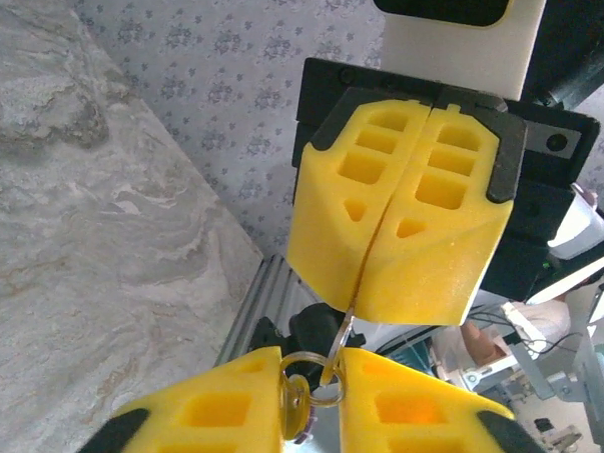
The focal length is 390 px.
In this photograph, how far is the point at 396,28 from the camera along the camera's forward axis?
13.1 cm

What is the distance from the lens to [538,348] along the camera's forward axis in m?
0.80

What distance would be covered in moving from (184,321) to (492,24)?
42.5 centimetres

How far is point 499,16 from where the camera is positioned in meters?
0.11

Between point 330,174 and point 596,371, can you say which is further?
point 596,371

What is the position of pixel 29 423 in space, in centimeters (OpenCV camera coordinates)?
(-18.5, 13.4, 26.6)

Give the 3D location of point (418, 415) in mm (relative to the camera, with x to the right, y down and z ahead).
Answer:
(21, 35, 72)

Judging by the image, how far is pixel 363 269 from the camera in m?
0.08

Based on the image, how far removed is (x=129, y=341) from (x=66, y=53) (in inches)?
16.44

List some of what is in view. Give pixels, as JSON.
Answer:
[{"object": "padlock", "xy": [298, 404]}, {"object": "key", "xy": [341, 335]}]

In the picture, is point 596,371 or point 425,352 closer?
point 596,371

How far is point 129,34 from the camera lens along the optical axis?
0.69 meters

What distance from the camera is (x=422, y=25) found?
12.7cm

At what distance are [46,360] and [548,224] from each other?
34.0 cm

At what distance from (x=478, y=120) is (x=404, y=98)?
0.02m

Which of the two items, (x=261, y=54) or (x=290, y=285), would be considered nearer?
(x=261, y=54)

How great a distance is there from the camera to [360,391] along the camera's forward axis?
0.07m

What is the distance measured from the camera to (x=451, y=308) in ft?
0.30
